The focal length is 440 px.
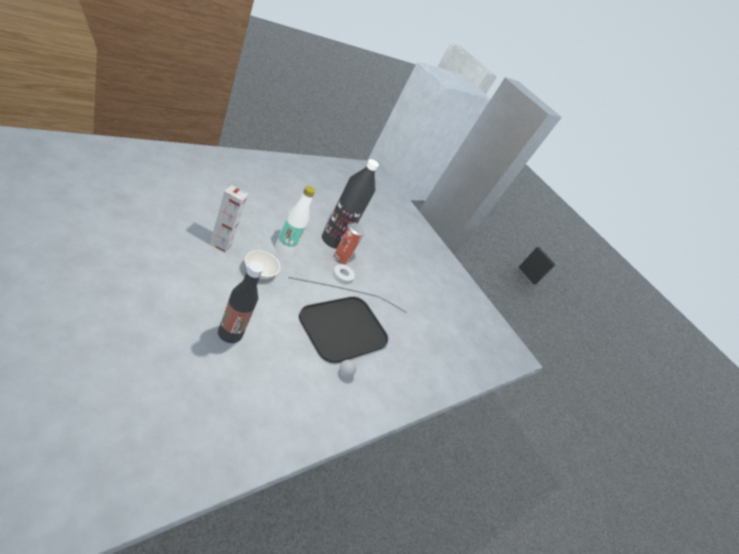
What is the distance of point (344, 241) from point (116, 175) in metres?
0.664

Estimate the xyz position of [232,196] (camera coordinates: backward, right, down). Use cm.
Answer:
(-110.3, -34.2, -20.1)

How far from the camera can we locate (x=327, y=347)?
3.747 feet

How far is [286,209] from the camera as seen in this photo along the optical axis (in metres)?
1.477

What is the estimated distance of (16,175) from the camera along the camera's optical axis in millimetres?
1093

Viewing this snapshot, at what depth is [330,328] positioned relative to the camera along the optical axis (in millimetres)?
1192

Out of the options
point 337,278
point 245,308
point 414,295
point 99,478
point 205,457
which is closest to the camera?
point 99,478

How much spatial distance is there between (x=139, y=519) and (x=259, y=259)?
68.3 cm

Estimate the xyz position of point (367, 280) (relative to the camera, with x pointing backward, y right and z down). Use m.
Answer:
(-1.403, -0.007, 0.010)

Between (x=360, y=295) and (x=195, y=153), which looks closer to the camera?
(x=360, y=295)

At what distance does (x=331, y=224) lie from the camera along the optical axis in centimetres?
139.8

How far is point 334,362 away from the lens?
1.117 meters

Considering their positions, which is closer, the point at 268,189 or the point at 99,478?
the point at 99,478

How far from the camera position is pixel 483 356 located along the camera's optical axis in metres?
1.392

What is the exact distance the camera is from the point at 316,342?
3.737 feet

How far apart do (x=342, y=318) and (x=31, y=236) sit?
0.754 m

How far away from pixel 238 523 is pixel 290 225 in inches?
40.19
